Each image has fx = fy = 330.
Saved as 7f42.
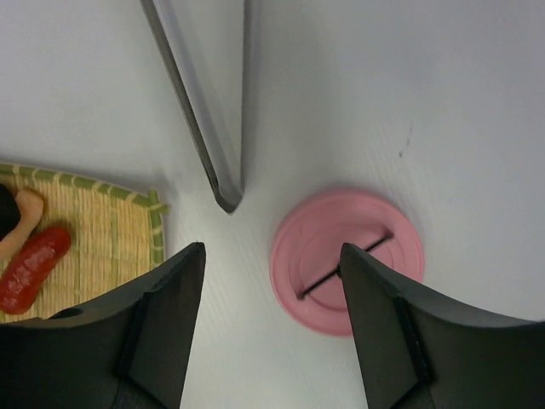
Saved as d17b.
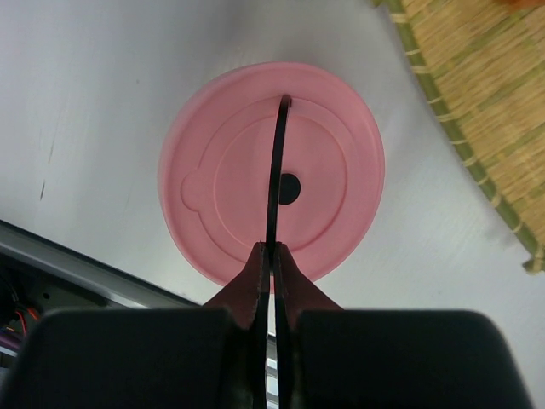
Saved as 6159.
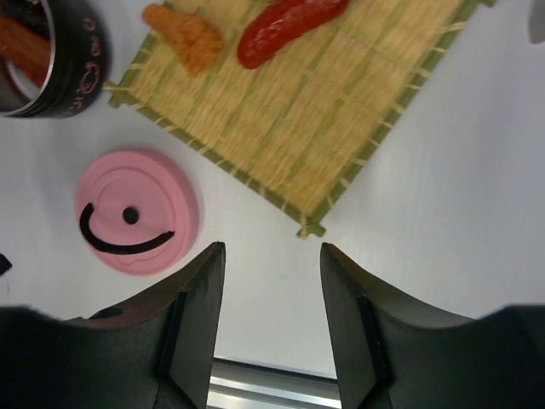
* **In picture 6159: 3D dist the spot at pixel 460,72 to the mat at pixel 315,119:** 11.3 centimeters
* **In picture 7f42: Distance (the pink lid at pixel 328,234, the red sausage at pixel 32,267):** 23.4 centimeters
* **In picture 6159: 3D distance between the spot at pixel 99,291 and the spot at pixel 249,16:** 31.4 centimeters
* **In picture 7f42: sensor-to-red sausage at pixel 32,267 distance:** 26.0 centimeters
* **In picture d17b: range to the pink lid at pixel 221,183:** 17.5 centimeters
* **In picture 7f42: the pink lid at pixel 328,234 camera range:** 25.9 centimeters
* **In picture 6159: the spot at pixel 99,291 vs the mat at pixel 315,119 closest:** The mat at pixel 315,119
